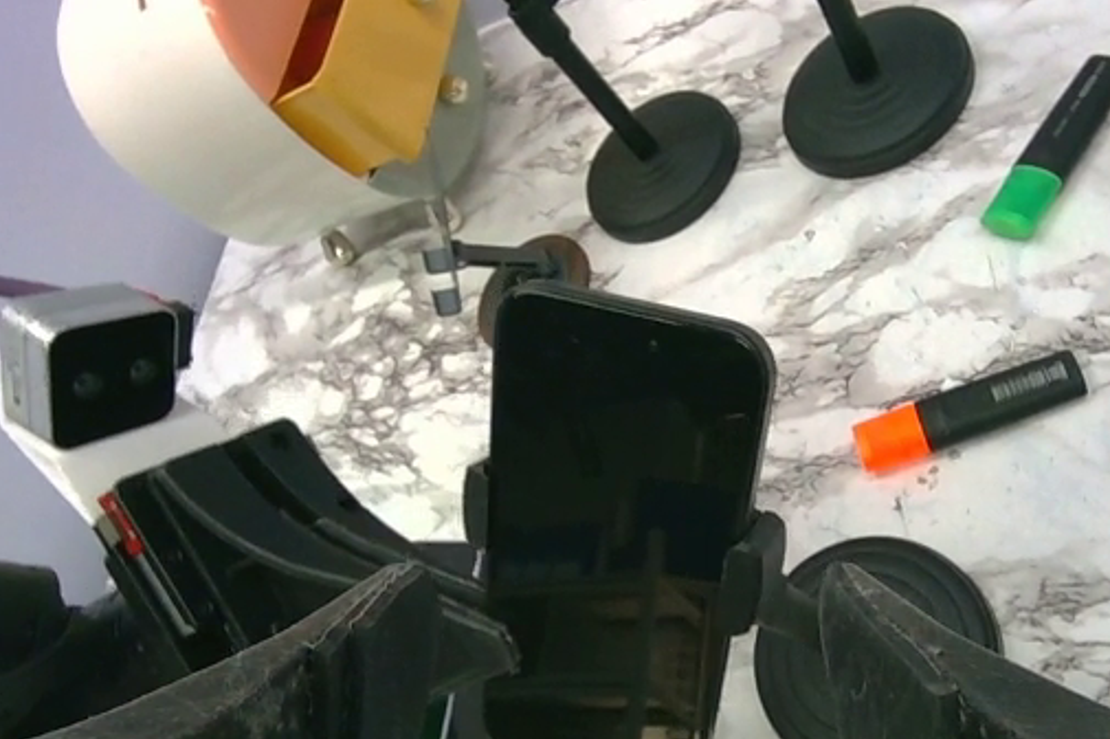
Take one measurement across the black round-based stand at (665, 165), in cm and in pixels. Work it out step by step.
Physical size ≈ 10.9 cm
Edge pixels: (604, 227), (724, 107)
Size in pixels = √((724 − 604)² + (227 − 107)²) = 170 px
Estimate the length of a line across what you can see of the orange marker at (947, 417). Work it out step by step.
Physical size ≈ 10.4 cm
Edge pixels: (857, 452), (1078, 369)
Size in pixels = √((1078 − 857)² + (452 − 369)²) = 236 px
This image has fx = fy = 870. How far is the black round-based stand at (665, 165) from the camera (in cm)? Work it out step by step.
Distance = focal length × physical size / size in pixels = 870 × 10.9 / 170 = 55.8 cm
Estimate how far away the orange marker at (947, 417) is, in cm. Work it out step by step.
Distance = focal length × physical size / size in pixels = 870 × 10.4 / 236 = 38.3 cm
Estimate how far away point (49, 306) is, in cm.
25.0
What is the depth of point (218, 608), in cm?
25.5
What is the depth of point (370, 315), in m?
0.702
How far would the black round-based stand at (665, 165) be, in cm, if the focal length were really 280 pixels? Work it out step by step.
Distance = focal length × physical size / size in pixels = 280 × 10.9 / 170 = 18.0 cm
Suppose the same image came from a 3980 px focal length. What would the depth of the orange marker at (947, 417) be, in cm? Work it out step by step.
Distance = focal length × physical size / size in pixels = 3980 × 10.4 / 236 = 175.4 cm
